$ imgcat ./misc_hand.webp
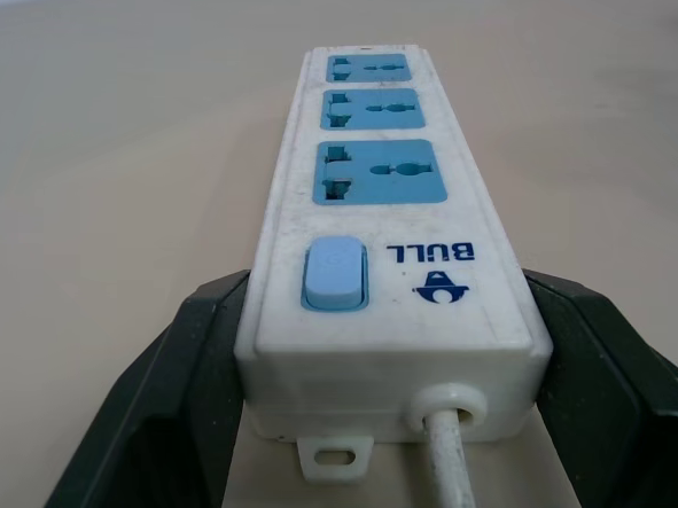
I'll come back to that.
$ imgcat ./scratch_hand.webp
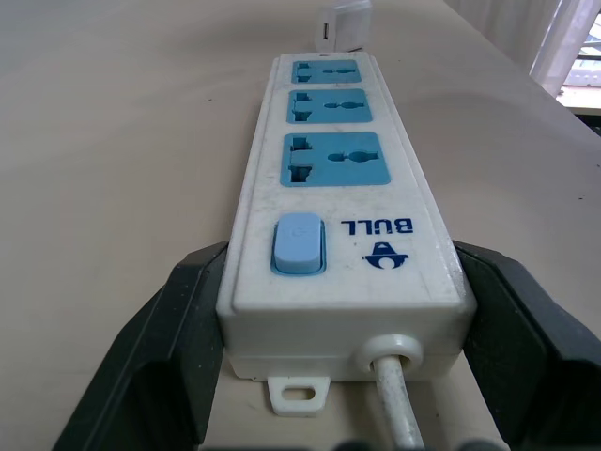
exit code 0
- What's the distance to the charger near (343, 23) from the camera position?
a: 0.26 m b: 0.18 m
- a: 0.26 m
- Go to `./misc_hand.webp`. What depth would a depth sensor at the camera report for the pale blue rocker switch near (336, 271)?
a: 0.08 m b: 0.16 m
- a: 0.08 m
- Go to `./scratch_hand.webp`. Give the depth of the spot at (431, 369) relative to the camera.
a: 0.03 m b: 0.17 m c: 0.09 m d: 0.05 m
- c: 0.09 m
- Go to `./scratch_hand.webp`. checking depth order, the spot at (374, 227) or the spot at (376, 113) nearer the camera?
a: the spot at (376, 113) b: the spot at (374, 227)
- b: the spot at (374, 227)
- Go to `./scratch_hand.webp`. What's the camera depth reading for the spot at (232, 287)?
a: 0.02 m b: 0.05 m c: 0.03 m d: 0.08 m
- d: 0.08 m
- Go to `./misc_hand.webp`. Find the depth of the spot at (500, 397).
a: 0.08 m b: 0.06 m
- a: 0.08 m
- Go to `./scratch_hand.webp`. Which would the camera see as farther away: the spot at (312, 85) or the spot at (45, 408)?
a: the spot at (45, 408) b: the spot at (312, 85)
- b: the spot at (312, 85)
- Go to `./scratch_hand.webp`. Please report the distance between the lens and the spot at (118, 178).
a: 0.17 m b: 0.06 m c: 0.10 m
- a: 0.17 m
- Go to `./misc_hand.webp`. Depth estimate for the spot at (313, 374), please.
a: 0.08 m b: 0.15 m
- a: 0.08 m
